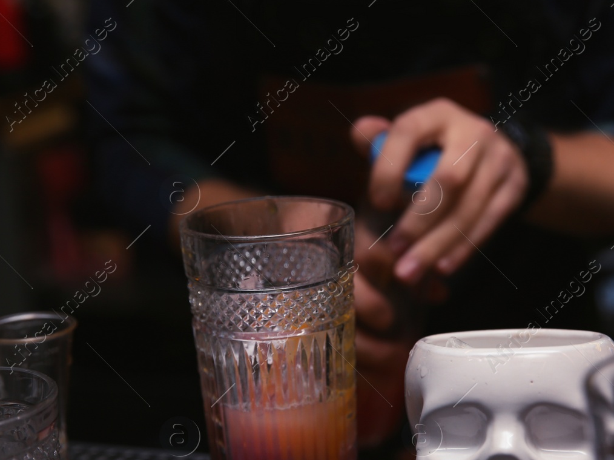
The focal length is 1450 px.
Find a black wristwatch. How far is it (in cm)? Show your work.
Pixel: (533, 158)
Endpoints: (526, 123), (538, 198)
Size in the image = √((538 - 526)² + (198 - 123)²) = 76 px
True size ≈ 4.6 cm
Depth = focal length · true size / size in the image = 1450 · 4.6 / 76 = 87.8 cm
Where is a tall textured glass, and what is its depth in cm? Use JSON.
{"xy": [276, 351], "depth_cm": 64.3}
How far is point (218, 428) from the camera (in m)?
0.661
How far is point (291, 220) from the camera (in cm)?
67.1
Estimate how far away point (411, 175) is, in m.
0.750
